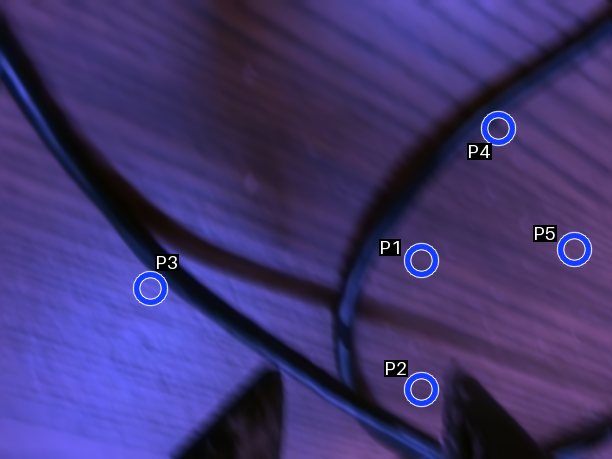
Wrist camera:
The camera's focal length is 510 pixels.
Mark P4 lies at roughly 10.7 cm from the camera.
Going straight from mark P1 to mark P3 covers 6.2 cm.
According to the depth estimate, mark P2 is 13.6 cm from the camera.
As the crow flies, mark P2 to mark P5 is 5.5 cm.
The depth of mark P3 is 11.9 cm.
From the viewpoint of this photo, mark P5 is 12.0 cm away.
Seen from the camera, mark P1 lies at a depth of 12.0 cm.
